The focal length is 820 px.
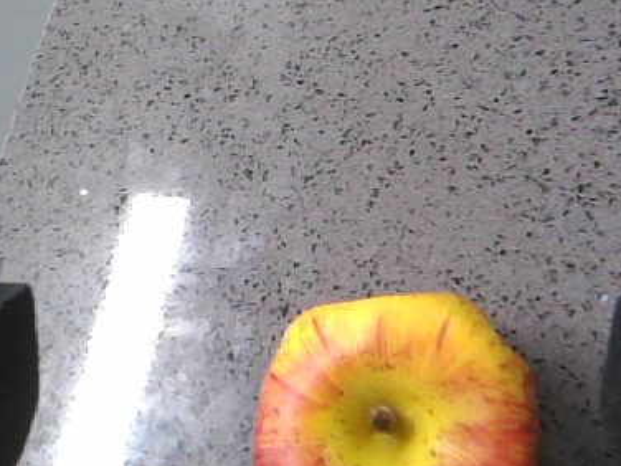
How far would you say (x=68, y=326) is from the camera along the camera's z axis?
27.3cm

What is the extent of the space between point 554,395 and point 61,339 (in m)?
0.15

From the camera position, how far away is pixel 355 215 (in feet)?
0.86

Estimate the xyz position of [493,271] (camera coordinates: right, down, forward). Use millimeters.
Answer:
(55, 12, 246)

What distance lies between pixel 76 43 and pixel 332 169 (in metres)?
0.12

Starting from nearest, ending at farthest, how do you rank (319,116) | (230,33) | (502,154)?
(502,154)
(319,116)
(230,33)

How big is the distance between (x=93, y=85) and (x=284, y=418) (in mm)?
172

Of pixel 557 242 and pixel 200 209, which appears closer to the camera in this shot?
pixel 557 242

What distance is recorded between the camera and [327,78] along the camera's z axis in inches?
11.11

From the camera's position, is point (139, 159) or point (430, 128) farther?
point (139, 159)

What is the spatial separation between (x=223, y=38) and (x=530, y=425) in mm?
183

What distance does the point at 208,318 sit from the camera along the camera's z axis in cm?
26.3

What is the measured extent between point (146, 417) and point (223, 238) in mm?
59

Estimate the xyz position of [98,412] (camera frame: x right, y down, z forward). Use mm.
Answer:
(-65, 54, 261)

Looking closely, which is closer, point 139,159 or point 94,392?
point 94,392

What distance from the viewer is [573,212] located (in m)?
0.25

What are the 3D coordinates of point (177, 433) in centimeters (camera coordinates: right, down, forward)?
(-3.9, 5.9, 25.3)

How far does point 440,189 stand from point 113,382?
0.390ft

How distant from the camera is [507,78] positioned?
0.874 ft

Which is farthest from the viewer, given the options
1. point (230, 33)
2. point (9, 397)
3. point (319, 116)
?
point (230, 33)

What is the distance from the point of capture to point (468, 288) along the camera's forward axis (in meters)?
0.25

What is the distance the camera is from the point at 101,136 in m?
0.29

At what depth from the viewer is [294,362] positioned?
18.6cm
